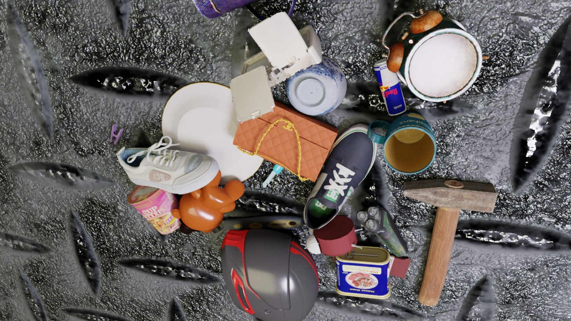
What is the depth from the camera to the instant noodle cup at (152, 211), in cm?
91.6
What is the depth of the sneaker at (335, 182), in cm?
77.9
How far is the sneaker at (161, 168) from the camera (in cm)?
82.6
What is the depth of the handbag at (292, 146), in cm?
76.2
